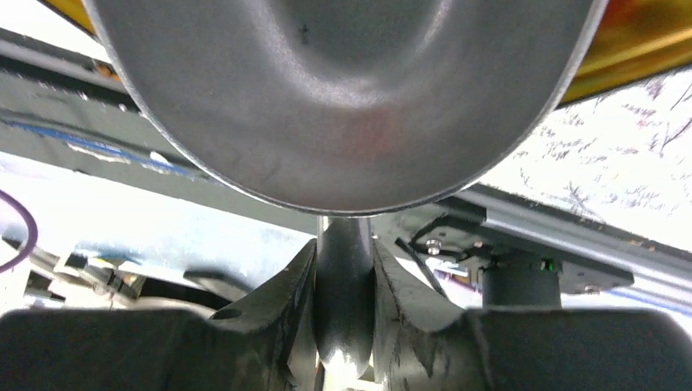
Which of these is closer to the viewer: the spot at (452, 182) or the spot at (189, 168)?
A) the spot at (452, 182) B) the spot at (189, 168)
A

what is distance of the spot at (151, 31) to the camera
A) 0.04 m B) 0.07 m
B

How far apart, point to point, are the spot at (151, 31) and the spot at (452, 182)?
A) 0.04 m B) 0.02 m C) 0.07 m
C

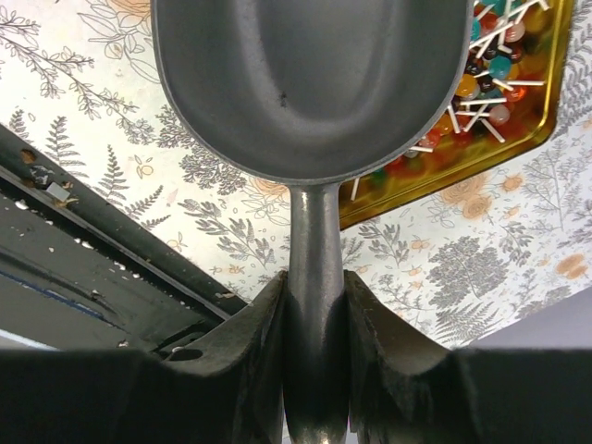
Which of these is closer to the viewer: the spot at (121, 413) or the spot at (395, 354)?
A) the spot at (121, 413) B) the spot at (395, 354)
A

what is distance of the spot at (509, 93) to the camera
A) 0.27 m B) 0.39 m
A

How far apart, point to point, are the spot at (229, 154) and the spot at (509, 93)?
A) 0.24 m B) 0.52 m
A

